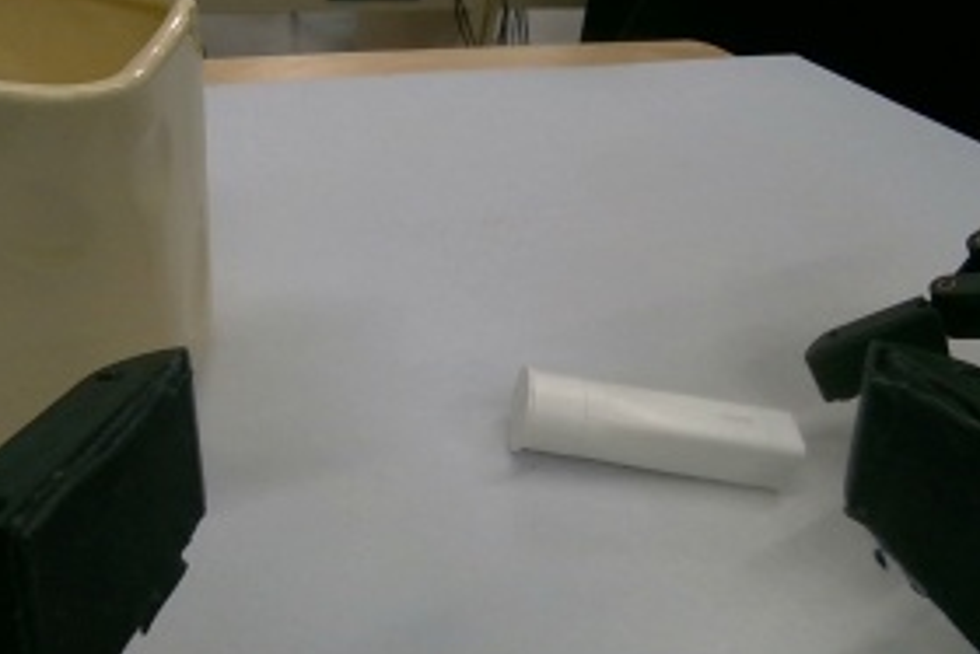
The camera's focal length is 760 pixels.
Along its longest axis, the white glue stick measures 0.090 metres.
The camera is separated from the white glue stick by 0.228 metres.
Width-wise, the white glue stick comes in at 0.023 metres.
